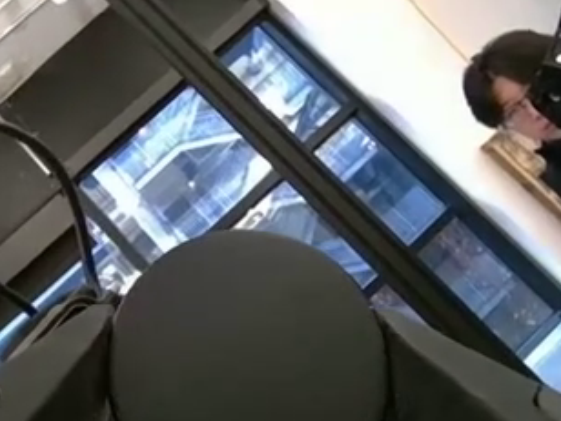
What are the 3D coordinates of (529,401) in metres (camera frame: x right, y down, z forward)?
(0.029, 0.023, 0.075)

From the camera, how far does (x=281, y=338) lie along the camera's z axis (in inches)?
3.81

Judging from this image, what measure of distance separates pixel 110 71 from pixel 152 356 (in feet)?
11.642

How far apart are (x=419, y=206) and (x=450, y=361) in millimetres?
3539

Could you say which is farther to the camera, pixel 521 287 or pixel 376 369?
pixel 521 287

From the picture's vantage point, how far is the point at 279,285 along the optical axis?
10.0cm

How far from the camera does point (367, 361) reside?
0.097m

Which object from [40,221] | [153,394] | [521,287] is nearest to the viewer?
[153,394]

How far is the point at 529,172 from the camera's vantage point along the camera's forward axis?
3300mm

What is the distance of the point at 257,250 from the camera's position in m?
0.102

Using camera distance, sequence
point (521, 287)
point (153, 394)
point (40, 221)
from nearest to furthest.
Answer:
point (153, 394)
point (40, 221)
point (521, 287)

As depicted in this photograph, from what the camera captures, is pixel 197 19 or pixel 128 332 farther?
pixel 197 19

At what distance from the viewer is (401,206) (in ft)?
11.595

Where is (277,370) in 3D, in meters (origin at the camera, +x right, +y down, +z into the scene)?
(-0.001, 0.026, 0.095)

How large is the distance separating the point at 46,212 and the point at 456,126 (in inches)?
90.75

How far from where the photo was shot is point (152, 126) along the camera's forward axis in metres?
3.418

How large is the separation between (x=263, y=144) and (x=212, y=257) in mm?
562

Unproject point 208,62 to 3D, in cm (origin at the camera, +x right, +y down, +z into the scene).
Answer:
(-8.3, -16.5, 66.1)

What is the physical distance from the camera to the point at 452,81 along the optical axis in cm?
334.1

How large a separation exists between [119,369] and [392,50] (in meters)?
3.434

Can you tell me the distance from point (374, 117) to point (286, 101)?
20.38 inches

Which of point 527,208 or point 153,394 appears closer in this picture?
point 153,394

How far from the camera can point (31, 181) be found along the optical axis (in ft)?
10.588
